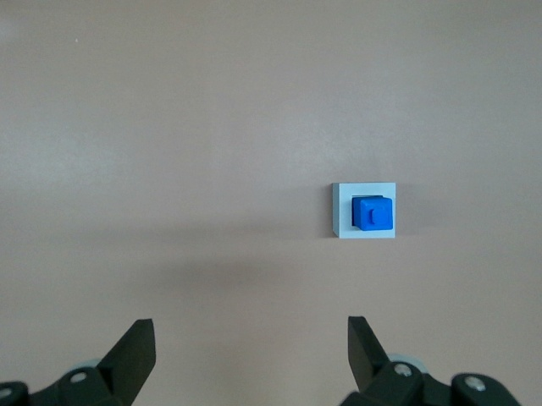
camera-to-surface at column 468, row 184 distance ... 60cm.
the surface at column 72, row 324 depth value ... 65cm.
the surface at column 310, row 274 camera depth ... 62cm.
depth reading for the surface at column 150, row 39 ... 60cm.
